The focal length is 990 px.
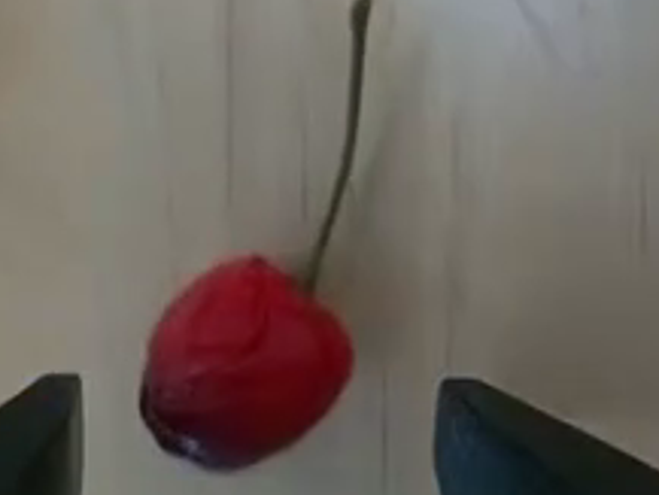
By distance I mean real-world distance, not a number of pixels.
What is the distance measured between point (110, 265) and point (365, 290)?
0.116ft

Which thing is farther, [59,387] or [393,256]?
[393,256]

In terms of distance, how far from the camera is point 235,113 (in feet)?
0.437

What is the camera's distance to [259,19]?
132 millimetres

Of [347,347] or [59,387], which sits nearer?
[59,387]

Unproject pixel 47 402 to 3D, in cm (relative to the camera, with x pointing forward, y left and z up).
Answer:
(9.3, 2.8, -1.5)

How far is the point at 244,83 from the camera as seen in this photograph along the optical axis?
133mm

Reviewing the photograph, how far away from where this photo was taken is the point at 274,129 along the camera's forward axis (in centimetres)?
13.3

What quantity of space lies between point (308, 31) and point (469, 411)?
0.057 metres

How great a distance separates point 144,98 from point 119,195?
0.014 m

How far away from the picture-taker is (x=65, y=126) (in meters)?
0.134

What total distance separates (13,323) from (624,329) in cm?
8.3

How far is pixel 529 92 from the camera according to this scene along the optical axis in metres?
0.132

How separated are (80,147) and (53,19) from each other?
18 mm

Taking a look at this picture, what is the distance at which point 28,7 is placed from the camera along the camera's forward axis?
13.2 cm

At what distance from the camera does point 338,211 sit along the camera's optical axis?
13.3 cm

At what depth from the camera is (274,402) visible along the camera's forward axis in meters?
0.116

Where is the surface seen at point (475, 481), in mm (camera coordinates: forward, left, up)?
(98, -13, -22)

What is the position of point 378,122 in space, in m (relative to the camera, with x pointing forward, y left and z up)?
(0.132, -0.006, 0.016)

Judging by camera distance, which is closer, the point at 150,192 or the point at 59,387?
the point at 59,387

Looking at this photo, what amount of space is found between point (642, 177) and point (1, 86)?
86 millimetres
